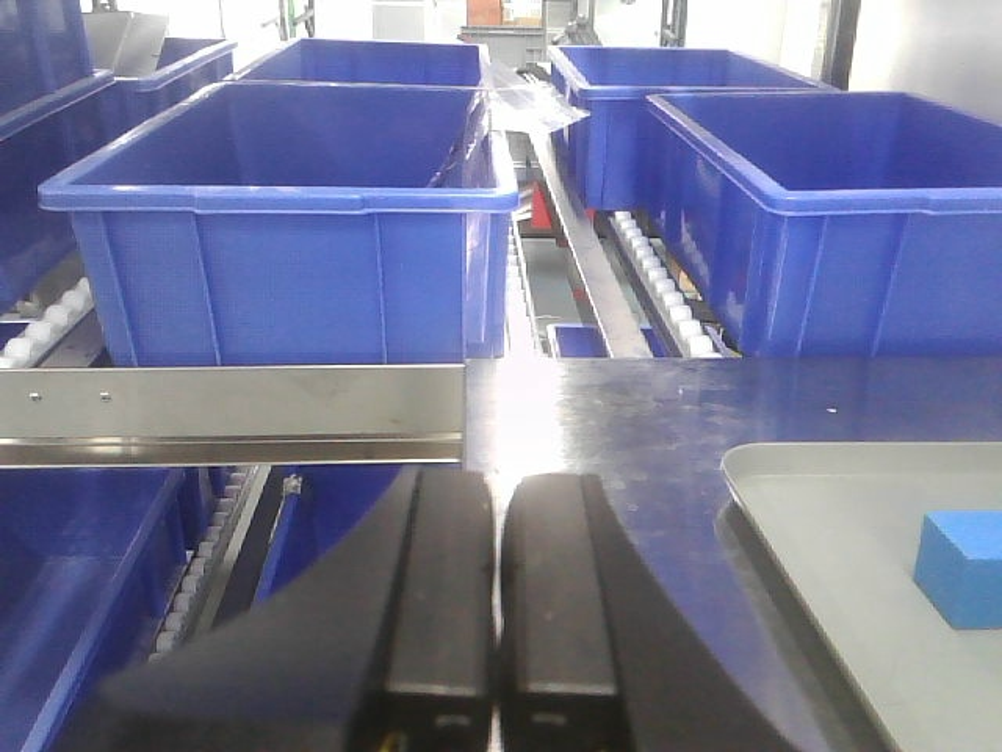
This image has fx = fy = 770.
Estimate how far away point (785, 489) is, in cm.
42.4
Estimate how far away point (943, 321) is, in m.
0.637
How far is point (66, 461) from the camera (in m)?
0.649
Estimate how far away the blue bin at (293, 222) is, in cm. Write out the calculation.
Physical size: about 32.0 cm
Edge pixels: (74, 225), (509, 220)
Apparent size = sqrt((509 - 74)^2 + (225 - 220)^2) = 435 px
Distance = focal length * physical size / apparent size = 770 * 32.0 / 435 = 56.6 cm
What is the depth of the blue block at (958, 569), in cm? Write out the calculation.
Physical size: about 4.7 cm
Edge pixels: (958, 511), (958, 627)
Apparent size = 627 - 511 = 116 px
Distance = focal length * physical size / apparent size = 770 * 4.7 / 116 = 31.2 cm
